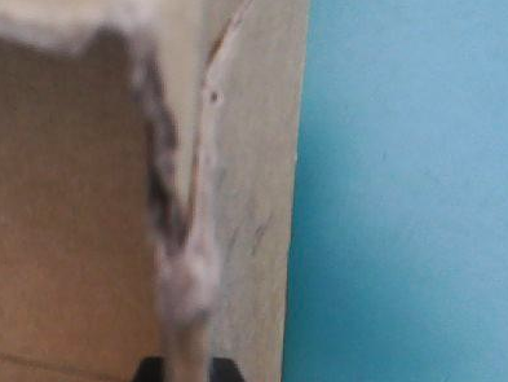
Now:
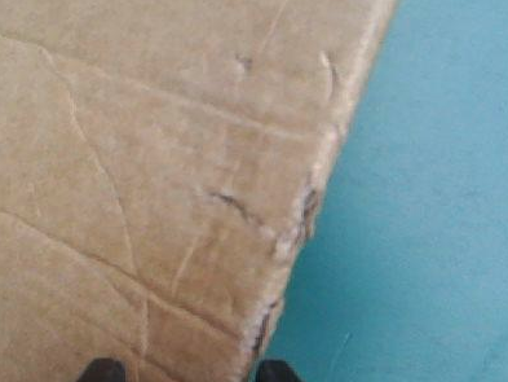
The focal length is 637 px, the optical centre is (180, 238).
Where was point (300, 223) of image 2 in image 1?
moved
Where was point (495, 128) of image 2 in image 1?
out of view
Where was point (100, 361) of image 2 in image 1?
on the gripper
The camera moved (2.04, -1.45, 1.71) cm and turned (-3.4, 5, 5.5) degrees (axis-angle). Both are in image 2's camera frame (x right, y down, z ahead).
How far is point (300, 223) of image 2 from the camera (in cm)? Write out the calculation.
In image 1: it moved, so can't triangulate
Depth by eye ≈ 11.0 cm
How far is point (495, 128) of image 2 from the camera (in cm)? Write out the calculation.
In image 1: out of view, so can't triangulate
Depth by eye ≈ 20.4 cm
